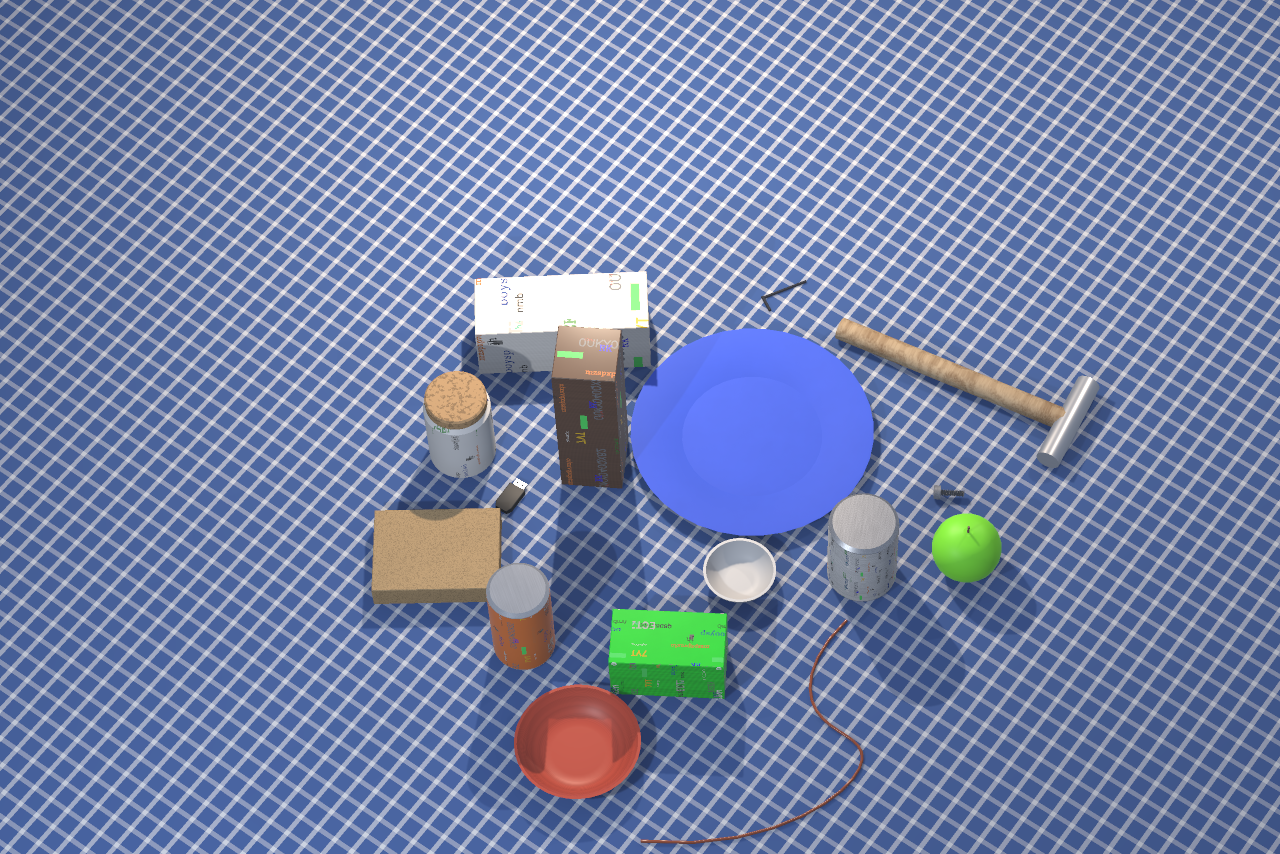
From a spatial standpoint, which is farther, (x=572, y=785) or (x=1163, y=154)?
(x=1163, y=154)

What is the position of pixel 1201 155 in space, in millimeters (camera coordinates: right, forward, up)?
(646, 4019, 312)

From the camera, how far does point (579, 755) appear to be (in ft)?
11.934

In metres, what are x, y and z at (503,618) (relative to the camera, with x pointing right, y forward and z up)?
(-0.141, 3.602, -0.197)

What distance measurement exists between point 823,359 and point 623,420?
0.841ft

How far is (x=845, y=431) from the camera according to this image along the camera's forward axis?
382.6cm

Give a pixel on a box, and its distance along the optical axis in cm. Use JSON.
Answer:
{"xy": [549, 303], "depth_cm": 384.3}

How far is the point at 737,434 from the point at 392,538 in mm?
399

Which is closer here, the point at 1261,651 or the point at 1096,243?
the point at 1261,651

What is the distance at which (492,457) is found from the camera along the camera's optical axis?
3.821 meters

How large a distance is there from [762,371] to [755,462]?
0.117 metres

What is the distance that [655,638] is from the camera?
3.631m

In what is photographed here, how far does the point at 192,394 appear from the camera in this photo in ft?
12.764

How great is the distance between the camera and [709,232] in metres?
3.984

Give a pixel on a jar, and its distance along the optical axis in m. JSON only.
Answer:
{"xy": [459, 424], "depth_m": 3.728}

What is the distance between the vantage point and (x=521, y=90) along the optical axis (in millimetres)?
4098

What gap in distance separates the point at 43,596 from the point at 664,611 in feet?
2.223

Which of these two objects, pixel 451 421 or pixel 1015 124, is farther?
pixel 1015 124

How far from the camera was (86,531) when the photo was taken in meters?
3.802
